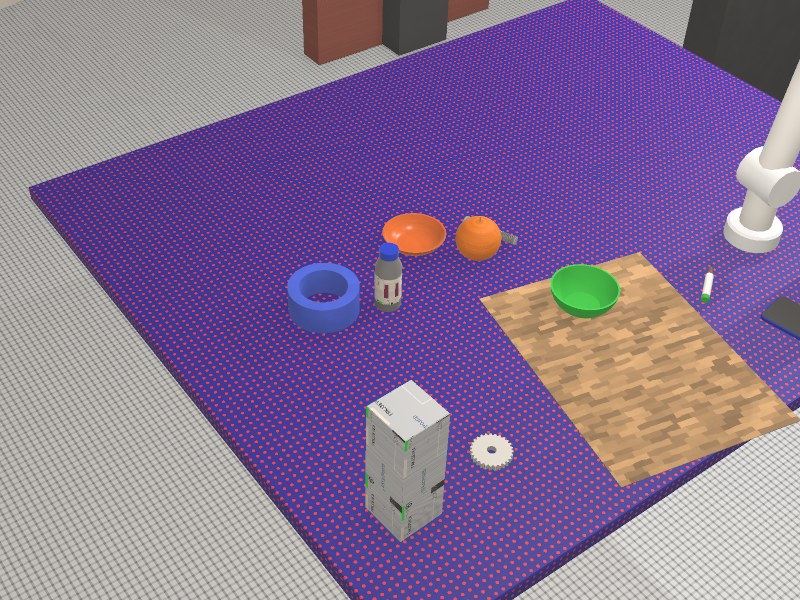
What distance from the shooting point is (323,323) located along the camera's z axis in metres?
1.657

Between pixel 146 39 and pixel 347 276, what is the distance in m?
2.528

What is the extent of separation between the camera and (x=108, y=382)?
264.6cm

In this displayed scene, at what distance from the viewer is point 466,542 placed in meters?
1.390

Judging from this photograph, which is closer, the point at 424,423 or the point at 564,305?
the point at 424,423

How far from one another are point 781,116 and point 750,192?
0.476 ft

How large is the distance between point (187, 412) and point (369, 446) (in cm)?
133.2

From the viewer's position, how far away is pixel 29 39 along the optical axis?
3.886 m

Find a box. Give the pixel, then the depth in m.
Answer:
(405, 459), 1.279 m

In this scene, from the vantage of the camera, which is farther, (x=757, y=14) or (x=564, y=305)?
(x=757, y=14)

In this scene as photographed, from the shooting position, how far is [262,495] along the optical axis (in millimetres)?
2404

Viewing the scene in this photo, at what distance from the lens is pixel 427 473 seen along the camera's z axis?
1335 mm

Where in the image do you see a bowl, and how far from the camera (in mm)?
[584,290], 1749 mm

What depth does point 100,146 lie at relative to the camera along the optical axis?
339.8 centimetres

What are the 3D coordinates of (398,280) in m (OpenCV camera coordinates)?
(-0.002, -0.030, 1.676)

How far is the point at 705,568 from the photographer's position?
90.24 inches

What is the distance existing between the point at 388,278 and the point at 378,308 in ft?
0.229

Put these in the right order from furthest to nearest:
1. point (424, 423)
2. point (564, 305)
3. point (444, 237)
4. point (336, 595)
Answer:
1. point (336, 595)
2. point (444, 237)
3. point (564, 305)
4. point (424, 423)

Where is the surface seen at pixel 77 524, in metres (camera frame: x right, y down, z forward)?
(-0.694, 0.483, 2.333)
